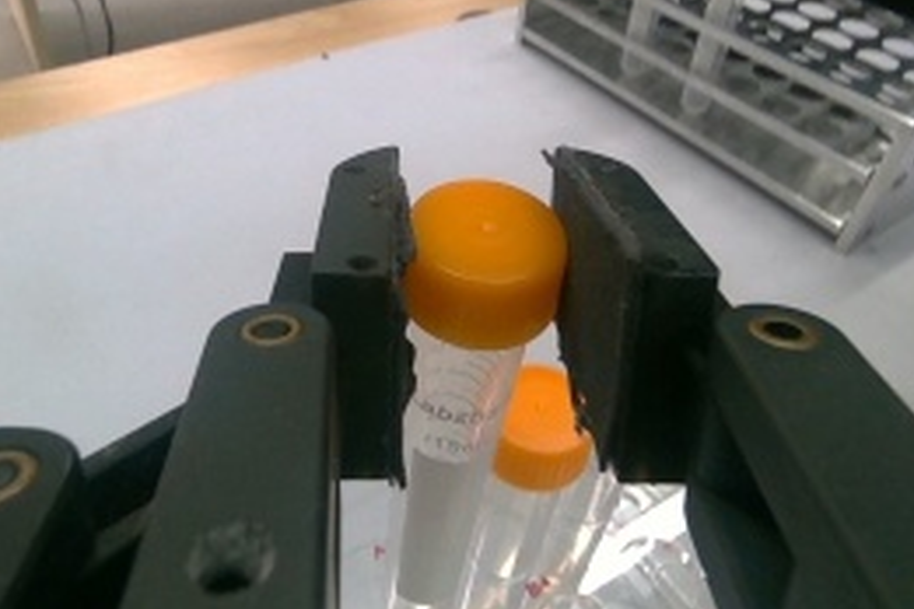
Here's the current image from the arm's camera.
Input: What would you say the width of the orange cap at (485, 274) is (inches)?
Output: 0.7 in.
